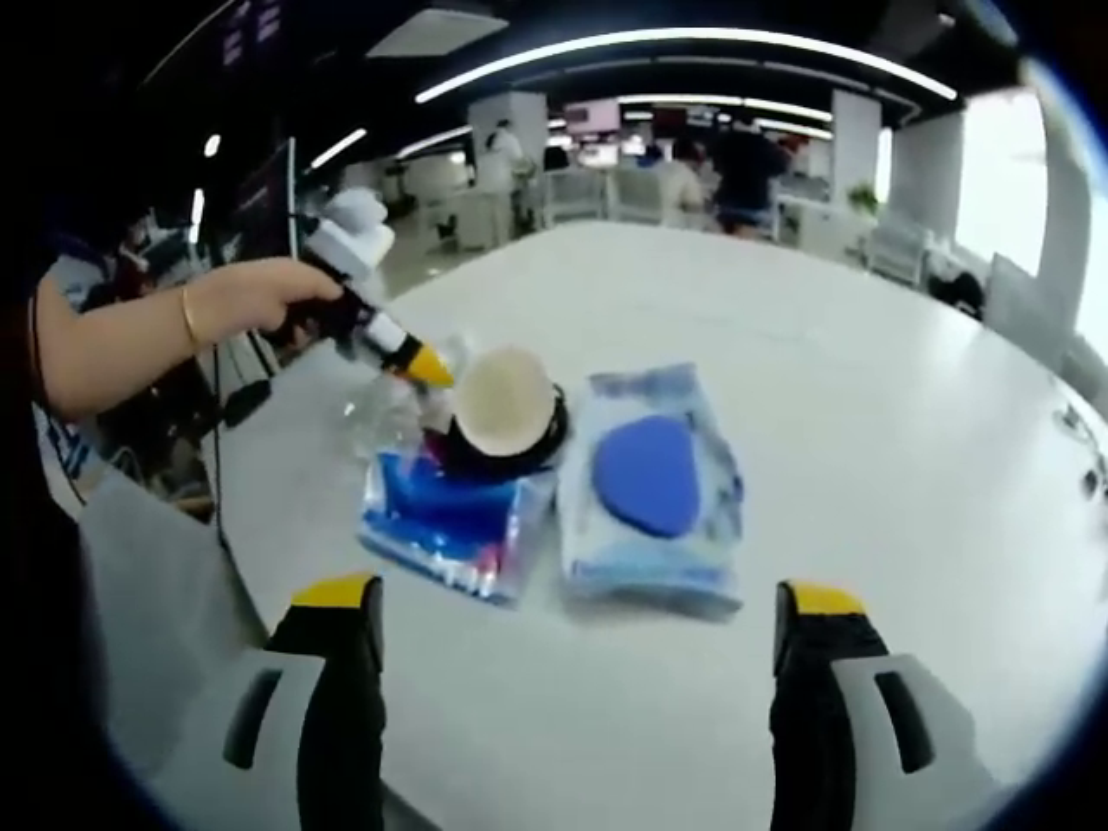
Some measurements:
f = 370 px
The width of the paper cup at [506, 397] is 2.9 inches.
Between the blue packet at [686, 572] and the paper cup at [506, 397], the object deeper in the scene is the paper cup.
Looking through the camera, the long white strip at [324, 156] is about 134.2 inches away.
